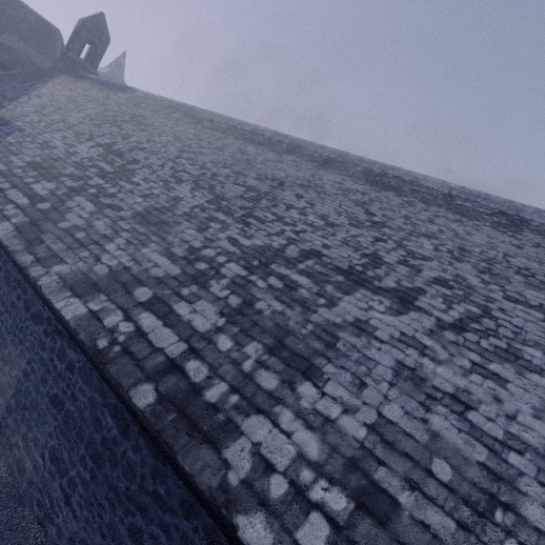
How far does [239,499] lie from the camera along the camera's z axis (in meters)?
3.36

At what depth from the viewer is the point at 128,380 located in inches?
176

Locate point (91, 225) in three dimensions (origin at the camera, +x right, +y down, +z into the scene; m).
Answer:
(-3.87, -1.02, 7.57)

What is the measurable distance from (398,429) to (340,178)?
772cm

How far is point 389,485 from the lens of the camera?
133 inches

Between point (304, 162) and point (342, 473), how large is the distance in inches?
374

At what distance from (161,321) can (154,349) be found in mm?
537

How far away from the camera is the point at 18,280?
6838mm

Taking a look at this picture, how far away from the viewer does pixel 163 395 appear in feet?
14.1

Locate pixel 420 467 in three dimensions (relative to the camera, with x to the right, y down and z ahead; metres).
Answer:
(1.57, 2.06, 3.48)

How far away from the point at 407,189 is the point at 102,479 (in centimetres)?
909

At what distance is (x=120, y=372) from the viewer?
4560 millimetres

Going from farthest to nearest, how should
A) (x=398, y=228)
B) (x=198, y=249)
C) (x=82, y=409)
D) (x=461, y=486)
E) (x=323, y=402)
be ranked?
(x=398, y=228) > (x=198, y=249) > (x=82, y=409) > (x=323, y=402) > (x=461, y=486)

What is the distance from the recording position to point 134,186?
9.18 metres

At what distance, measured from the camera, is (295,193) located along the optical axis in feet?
29.7

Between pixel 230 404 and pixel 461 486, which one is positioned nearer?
pixel 461 486

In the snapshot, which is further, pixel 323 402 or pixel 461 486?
pixel 323 402

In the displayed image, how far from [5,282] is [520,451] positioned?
8915 mm

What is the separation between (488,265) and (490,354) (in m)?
2.43

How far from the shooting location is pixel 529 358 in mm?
4478

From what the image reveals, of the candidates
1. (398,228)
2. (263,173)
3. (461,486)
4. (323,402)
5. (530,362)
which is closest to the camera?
(461,486)

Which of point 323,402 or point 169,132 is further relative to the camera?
point 169,132

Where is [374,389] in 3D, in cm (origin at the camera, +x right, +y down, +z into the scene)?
(130, 148, 420)
